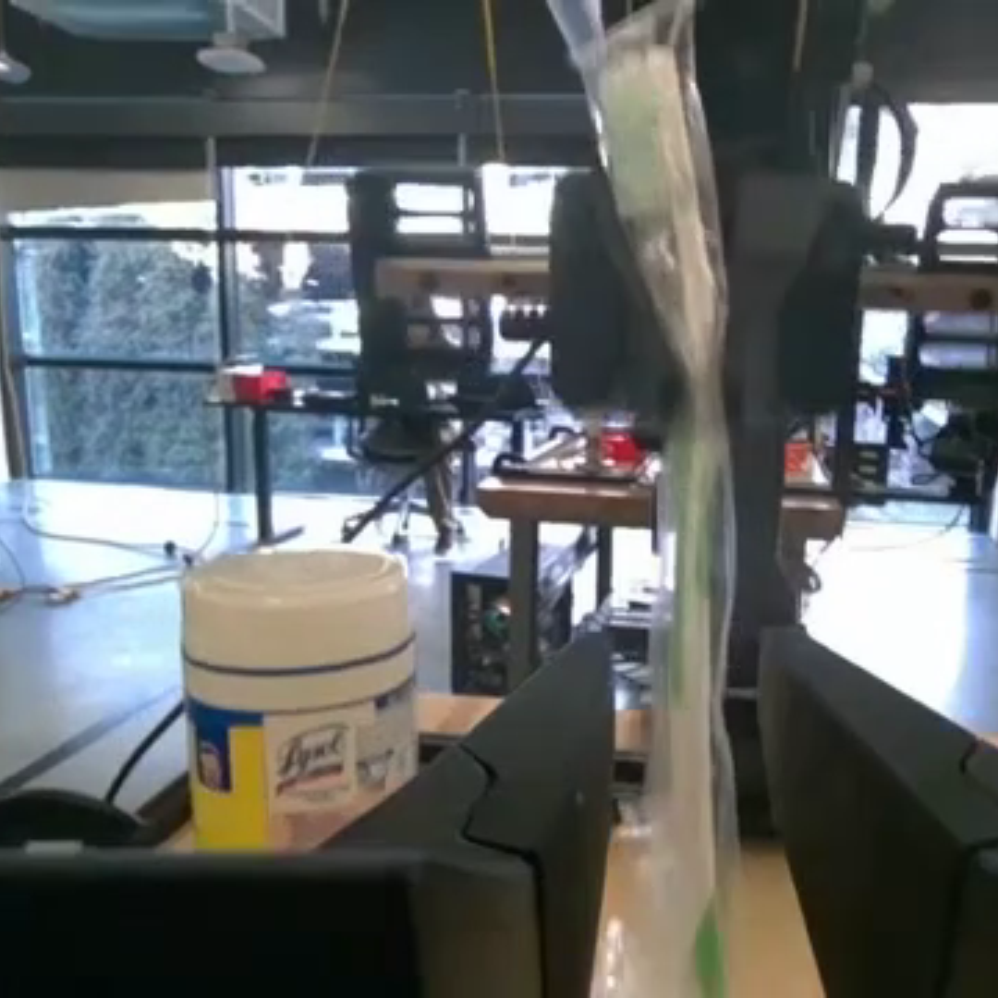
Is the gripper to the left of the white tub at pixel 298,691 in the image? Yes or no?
no
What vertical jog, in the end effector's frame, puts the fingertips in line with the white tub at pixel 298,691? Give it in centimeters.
15.3 down
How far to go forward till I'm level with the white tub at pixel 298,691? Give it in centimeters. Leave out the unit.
24.2
